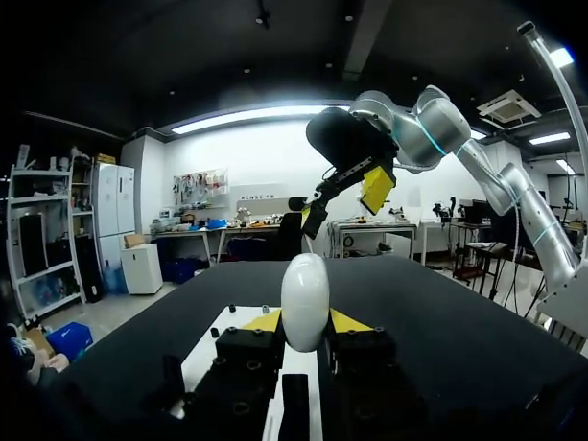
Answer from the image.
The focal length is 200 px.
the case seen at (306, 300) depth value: 3.3 in
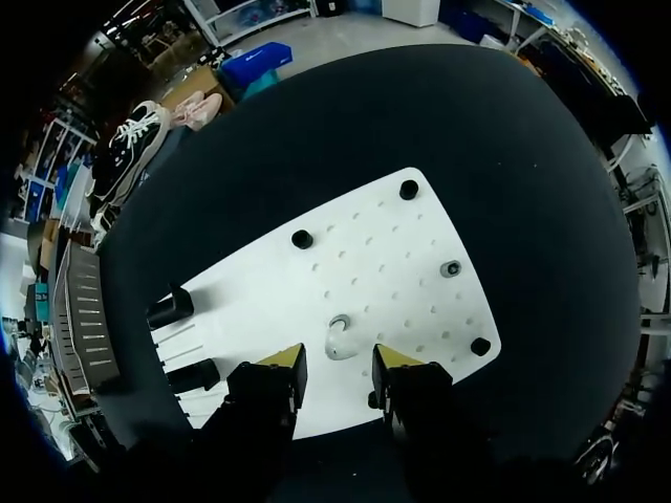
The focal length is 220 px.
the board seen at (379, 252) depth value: 5.7 in
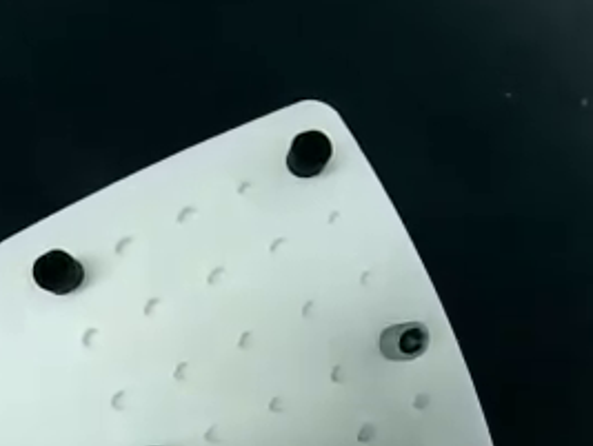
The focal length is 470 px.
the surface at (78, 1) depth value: 6.3 in
